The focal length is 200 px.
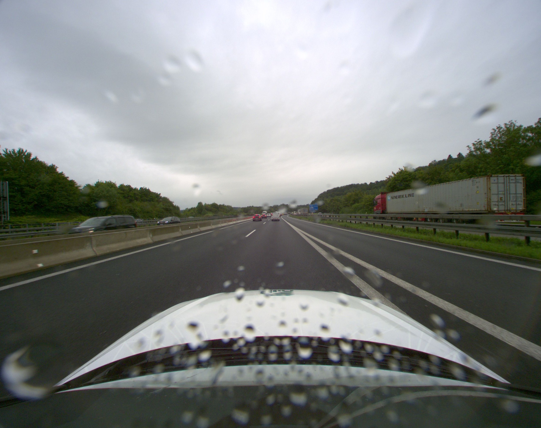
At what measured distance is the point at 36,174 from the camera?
39003 millimetres

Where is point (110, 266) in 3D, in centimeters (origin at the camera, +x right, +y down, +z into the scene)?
(-500, 161, 616)

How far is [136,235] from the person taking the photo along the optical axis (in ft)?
33.5

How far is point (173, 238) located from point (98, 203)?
167 feet

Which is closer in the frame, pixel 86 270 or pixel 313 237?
pixel 86 270

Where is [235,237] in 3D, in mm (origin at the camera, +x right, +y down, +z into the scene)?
(-2550, 1615, 13259)

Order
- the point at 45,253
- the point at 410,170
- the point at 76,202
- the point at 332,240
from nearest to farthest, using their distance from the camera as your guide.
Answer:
the point at 45,253 → the point at 332,240 → the point at 410,170 → the point at 76,202

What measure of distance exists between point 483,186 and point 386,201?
1214 cm

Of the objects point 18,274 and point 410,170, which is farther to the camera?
point 410,170

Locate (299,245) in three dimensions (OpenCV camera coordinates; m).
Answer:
(1.20, 1.54, 9.61)

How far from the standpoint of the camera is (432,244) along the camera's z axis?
386 inches

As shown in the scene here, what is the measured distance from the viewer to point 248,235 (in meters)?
14.9

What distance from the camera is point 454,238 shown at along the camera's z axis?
9494 millimetres

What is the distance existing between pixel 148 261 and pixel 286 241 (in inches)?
254

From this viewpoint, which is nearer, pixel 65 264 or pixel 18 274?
pixel 18 274

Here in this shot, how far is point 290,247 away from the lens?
9.05 metres

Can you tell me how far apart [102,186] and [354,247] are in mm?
63402

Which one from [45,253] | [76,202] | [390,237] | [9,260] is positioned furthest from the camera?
[76,202]

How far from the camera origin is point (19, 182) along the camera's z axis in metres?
35.7

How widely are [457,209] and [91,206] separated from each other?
6600 cm

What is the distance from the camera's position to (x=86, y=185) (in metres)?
60.7

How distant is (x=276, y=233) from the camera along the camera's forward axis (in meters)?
15.6

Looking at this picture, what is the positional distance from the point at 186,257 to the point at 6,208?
42301 mm
